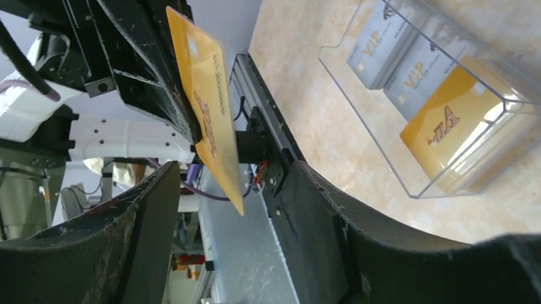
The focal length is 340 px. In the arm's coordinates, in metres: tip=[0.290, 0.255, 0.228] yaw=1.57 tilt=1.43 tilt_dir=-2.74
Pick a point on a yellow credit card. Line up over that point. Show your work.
Yellow credit card: at (199, 51)
Going straight down, the gripper lands at: (235, 167)
Error right in the image ≈ 0.027 m (as if seen from straight overhead; perspective puts the point's pixel left of the landing spot)
Error up in the image ≈ 0.039 m
Image right, in the arm's axes = (cos(yaw), sin(yaw)) = (cos(1.57), sin(1.57)) = (0.001, 1.000)
Image up, in the arm's axes = (-sin(yaw), cos(yaw)) = (-1.000, 0.001)
Move = error right · image right + error up · image up = 0.027 · (0.001, 1.000) + 0.039 · (-1.000, 0.001) = (-0.039, 0.027) m
Goal = tip + move = (0.290, 0.255) + (-0.039, 0.027) = (0.251, 0.282) m
Length of the move = √((-0.039)² + 0.027²) = 0.047 m
Lined up already (within 0.02 m)? 0.047 ≥ 0.02, so no
